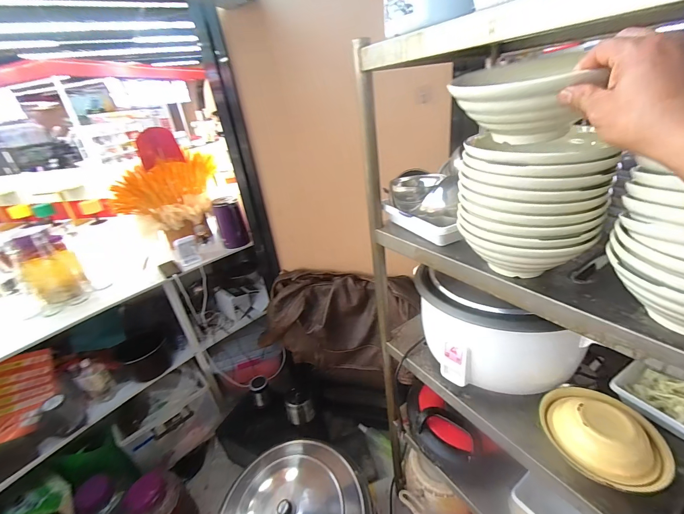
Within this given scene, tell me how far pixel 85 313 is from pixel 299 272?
0.895 metres

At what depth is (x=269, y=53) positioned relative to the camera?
1.129 meters

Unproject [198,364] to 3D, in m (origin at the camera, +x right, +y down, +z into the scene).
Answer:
(-0.738, 0.550, 1.583)

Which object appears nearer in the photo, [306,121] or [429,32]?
[429,32]

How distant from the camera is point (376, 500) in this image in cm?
138.3

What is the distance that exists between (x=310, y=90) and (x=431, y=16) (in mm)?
880

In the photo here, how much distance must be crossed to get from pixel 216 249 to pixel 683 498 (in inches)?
69.72

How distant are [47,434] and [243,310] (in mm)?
889

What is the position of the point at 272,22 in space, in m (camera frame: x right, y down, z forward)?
(-0.241, -0.819, 1.078)

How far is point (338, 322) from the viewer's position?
141.3cm

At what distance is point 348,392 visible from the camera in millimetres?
1673

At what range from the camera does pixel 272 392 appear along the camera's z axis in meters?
1.527

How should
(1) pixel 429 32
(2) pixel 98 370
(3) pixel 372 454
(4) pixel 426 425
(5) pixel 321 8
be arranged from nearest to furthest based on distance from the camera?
(1) pixel 429 32 < (4) pixel 426 425 < (5) pixel 321 8 < (2) pixel 98 370 < (3) pixel 372 454

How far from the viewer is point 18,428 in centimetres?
117.3

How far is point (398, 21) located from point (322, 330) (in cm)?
117.9

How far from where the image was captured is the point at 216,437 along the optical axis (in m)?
1.664

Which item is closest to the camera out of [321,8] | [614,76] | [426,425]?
[614,76]

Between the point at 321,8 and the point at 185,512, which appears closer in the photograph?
the point at 321,8

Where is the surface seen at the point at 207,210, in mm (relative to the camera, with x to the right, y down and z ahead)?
(-663, -229, 1521)

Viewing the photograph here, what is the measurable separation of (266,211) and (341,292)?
496 mm

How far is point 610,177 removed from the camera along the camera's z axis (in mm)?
418

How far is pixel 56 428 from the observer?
1211 mm

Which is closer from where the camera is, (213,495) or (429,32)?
(429,32)
